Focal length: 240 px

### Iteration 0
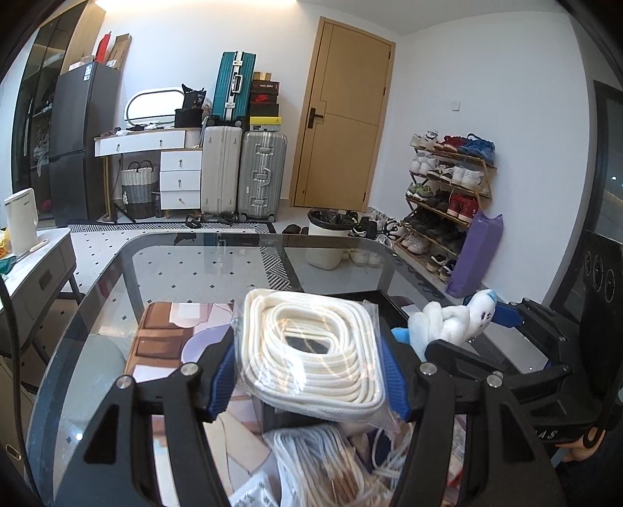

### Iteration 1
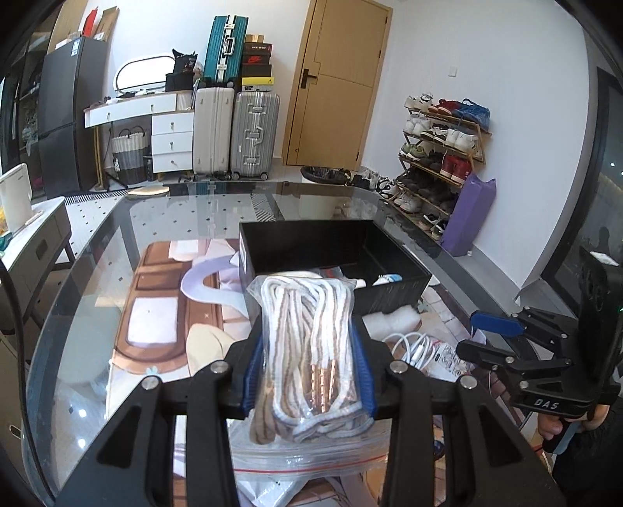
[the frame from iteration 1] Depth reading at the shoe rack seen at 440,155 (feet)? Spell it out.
five feet
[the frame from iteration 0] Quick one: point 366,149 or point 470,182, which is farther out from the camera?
point 366,149
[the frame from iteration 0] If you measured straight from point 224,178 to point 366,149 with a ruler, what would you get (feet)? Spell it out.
five feet
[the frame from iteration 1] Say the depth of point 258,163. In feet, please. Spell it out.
six feet
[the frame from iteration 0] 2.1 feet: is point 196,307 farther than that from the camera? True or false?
false
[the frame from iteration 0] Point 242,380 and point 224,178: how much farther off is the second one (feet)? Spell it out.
five feet
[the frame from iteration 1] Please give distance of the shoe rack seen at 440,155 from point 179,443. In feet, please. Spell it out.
six feet
